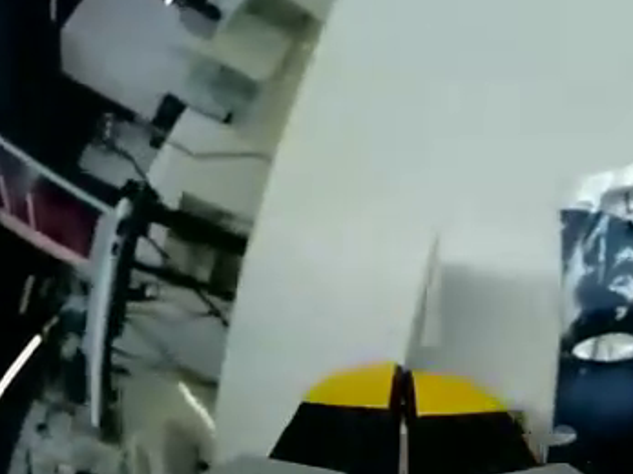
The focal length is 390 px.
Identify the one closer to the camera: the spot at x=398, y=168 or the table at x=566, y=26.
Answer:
table at x=566, y=26
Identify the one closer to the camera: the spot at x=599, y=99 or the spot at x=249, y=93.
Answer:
spot at x=599, y=99
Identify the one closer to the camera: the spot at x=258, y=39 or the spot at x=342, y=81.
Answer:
spot at x=342, y=81
